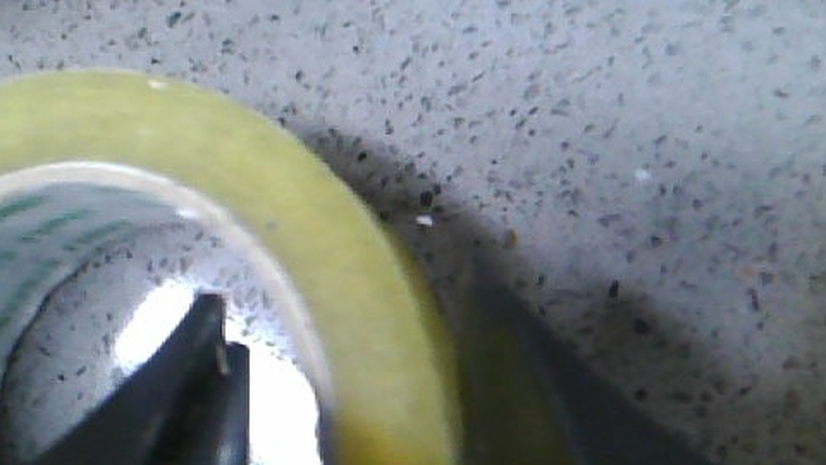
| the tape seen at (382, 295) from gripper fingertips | 0.9 centimeters |
